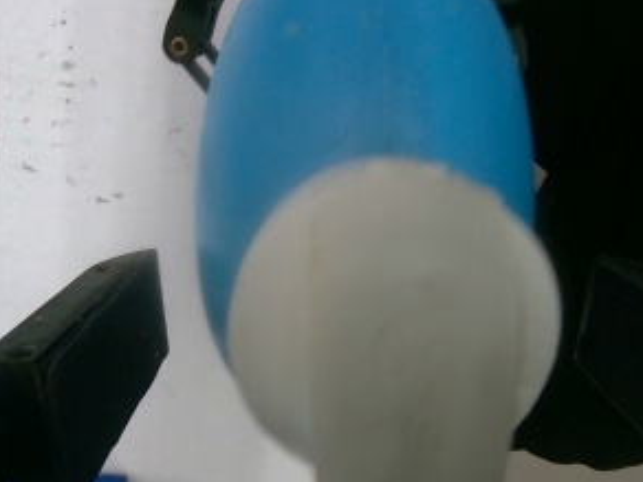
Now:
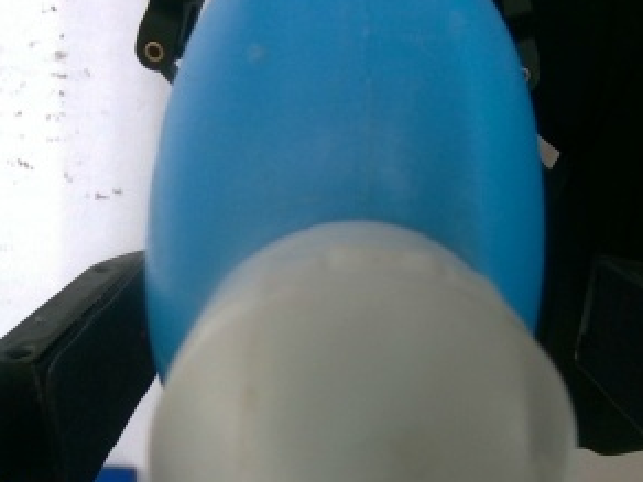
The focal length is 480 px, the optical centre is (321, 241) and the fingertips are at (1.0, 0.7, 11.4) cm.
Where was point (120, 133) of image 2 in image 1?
[121, 139]
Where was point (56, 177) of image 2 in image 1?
[59, 180]
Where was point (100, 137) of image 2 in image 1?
[102, 143]
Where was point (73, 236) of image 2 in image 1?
[73, 238]
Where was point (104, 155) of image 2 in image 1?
[106, 159]
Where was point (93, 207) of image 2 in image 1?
[94, 211]
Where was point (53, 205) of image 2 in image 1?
[55, 208]
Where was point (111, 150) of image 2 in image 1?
[113, 155]
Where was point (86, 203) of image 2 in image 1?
[87, 206]
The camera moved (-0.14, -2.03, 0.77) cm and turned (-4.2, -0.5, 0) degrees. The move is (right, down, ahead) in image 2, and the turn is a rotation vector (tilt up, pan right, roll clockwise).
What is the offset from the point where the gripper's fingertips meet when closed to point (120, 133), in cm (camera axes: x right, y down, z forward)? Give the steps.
Match in image 1: (121, 139)
Lens distortion: small
With the camera's turn undone = (121, 139) rotated by (4.2, 0.5, 0) degrees = (122, 102)
Parallax in y = 102 - 133 = -31 px
Pixels from centre = 102 - 241 = -139 px
Depth = (focal length * move down - pixels from centre * move ahead) / parallax = (480 * (-2.03) - (-139) * 0.77) / (-31) = (-974.4 - (-107.03)) / (-31) = -867.37 / (-31) = 28.0 cm
Right of the camera ~ -11.9 cm
Down from the camera ~ -6.4 cm
From the fingertips = (right, down, depth) - fingertips = (-11.9, -6.4, 28.0) - (1.0, 0.7, 11.4) = (-12.9, -7.1, 16.6) cm
Is that point where the fingertips would close? no
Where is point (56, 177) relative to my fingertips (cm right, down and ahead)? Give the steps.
Match in image 1: (59, 180)
Lens distortion: small
With the camera's turn undone = (59, 180) rotated by (4.2, 0.5, 0) degrees = (61, 144)
Parallax in y = 144 - 177 = -33 px
Pixels from centre = 144 - 241 = -97 px
Depth = (focal length * move down - pixels from centre * move ahead) / parallax = (480 * (-2.03) - (-97) * 0.77) / (-33) = (-974.4 - (-74.69)) / (-33) = -899.71 / (-33) = 27.3 cm
Right of the camera ~ -15.3 cm
Down from the camera ~ -3.7 cm
From the fingertips = (right, down, depth) - fingertips = (-15.3, -3.7, 27.3) - (1.0, 0.7, 11.4) = (-16.3, -4.4, 15.9) cm
Is that point where the fingertips would close? no
